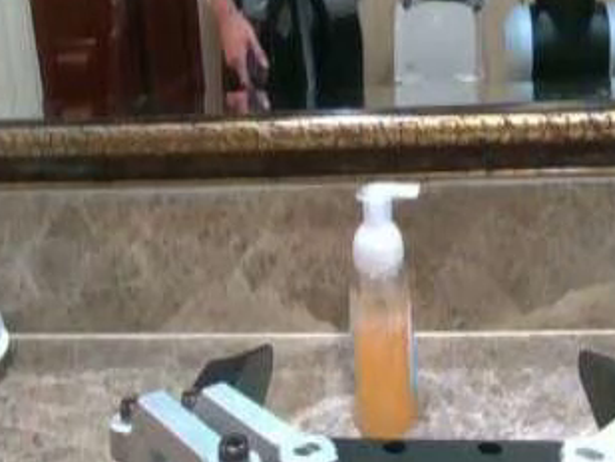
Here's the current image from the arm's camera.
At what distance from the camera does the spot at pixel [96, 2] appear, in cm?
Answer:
160.1 cm
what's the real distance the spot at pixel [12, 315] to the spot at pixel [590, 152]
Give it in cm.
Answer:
49.5 cm
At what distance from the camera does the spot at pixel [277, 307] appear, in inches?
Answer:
21.5 in
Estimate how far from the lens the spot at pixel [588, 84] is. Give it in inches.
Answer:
38.7 in
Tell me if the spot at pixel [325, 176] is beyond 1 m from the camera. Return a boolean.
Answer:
false
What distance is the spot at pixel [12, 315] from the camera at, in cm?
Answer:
59.9 cm
